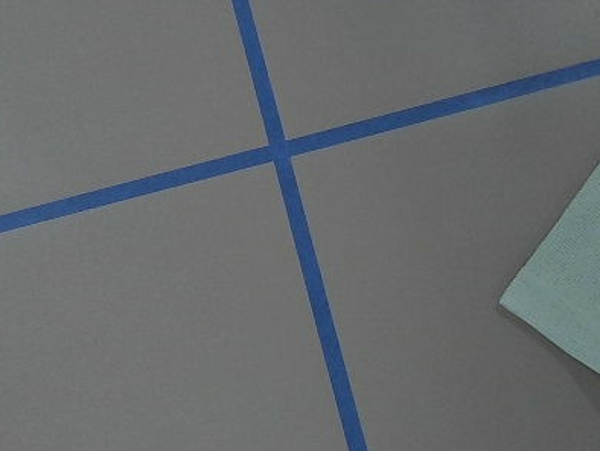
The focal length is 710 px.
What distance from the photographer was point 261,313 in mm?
400

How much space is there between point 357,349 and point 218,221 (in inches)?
4.20

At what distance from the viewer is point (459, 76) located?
41.3 centimetres

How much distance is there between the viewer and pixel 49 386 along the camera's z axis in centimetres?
40.0

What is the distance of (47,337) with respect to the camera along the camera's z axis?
40.3 cm

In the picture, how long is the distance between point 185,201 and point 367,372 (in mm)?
142

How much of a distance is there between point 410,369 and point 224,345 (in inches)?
4.09

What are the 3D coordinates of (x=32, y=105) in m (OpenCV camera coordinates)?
(-0.158, -0.071, 0.421)

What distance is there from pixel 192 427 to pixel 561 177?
0.251 meters

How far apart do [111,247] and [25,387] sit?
0.090 m

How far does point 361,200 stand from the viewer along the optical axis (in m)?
0.406

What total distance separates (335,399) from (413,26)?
22.2 cm

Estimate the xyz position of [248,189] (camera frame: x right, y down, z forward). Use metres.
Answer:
(-0.029, -0.021, 0.409)

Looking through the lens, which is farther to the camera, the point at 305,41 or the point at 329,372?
the point at 305,41

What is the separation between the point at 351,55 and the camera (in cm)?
41.8

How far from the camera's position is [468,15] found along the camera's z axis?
1.371 feet

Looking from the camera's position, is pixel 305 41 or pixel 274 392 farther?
pixel 305 41

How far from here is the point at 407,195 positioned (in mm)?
405

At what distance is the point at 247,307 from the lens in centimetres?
40.1

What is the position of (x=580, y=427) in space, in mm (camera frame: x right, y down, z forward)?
(153, 110, 384)
